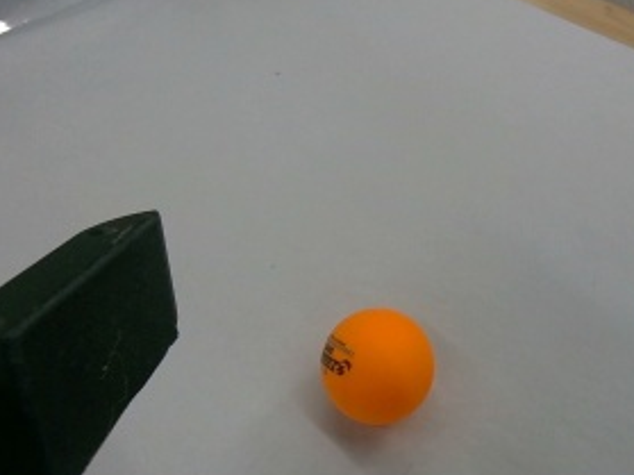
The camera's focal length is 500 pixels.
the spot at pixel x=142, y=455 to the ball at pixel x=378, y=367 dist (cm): 9.0
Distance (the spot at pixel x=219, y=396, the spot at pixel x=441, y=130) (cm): 18.7
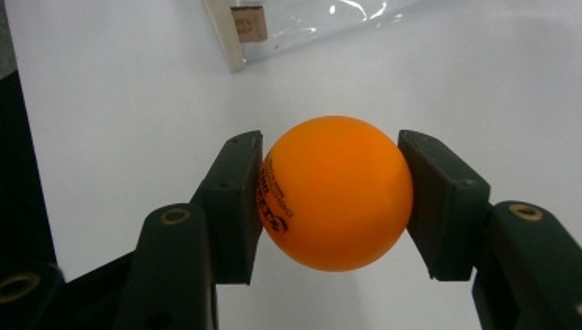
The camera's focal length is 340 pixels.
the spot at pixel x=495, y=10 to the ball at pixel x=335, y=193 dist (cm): 21.3
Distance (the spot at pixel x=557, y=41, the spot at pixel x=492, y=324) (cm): 22.4
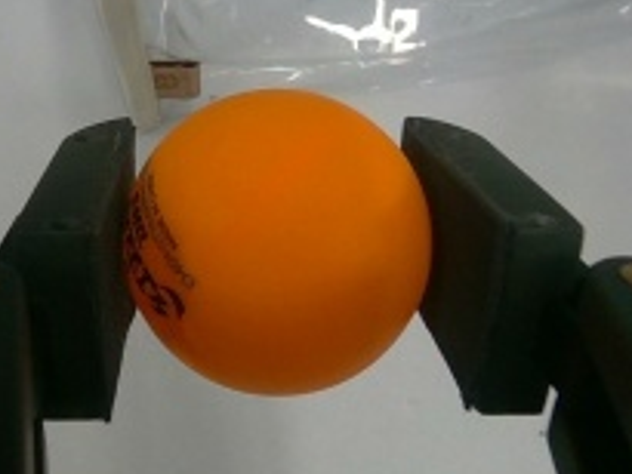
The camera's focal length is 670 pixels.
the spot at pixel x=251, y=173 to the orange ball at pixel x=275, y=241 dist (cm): 1.0
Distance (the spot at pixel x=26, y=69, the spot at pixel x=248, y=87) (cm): 10.0
